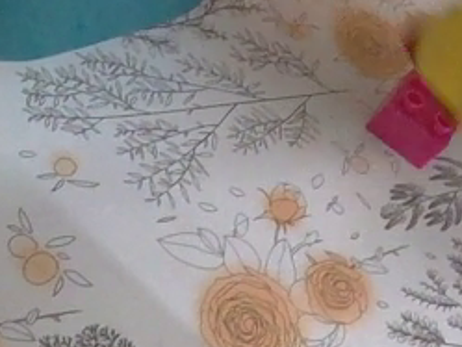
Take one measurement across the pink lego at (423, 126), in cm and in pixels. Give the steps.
True size ≈ 3.1 cm
Endpoints: (389, 99), (446, 144)
Size in the image = √((446 - 389)² + (144 - 99)²) = 73 px
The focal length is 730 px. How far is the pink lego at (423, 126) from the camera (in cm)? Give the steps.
Distance from the camera = focal length × true size / size in the image = 730 × 3.1 / 73 = 31.0 cm
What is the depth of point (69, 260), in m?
0.252
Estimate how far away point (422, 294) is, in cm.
29.2
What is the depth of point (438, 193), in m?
0.324
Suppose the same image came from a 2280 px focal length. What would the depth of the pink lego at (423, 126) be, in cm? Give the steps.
Distance from the camera = focal length × true size / size in the image = 2280 × 3.1 / 73 = 96.8 cm
